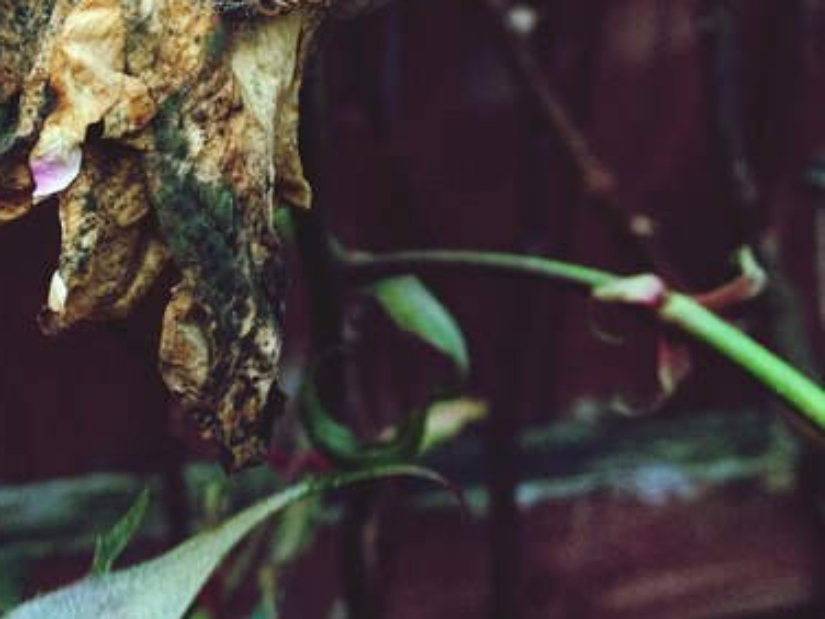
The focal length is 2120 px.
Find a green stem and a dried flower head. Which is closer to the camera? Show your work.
Green stem: at (468, 262), depth ≈ 16.3 cm
Dried flower head: at (202, 3), depth ≈ 12.3 cm
Comparison: 12.3 < 16.3
Closer: dried flower head
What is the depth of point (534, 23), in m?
0.241
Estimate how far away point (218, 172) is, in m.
0.122
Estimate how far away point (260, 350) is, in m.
0.125
